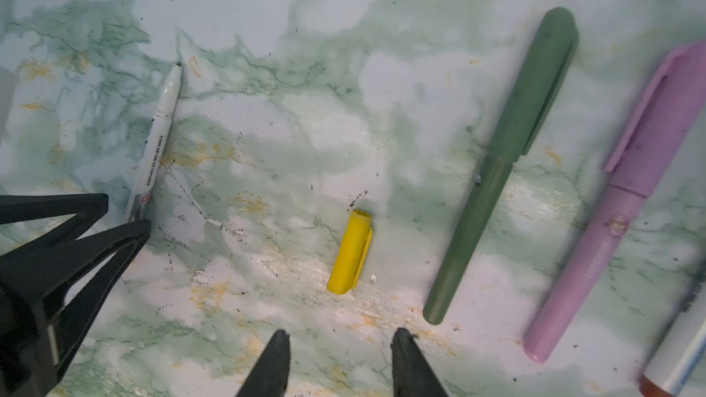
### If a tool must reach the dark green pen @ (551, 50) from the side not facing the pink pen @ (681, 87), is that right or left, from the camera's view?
left

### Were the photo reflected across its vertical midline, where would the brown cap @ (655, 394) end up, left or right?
left

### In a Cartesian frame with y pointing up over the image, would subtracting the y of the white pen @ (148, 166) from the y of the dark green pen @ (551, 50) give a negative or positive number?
positive

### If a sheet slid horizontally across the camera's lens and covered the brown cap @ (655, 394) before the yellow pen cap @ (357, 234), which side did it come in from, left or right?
right

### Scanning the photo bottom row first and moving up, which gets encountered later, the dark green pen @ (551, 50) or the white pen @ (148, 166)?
the dark green pen

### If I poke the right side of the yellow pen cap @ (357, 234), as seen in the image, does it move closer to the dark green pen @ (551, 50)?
no

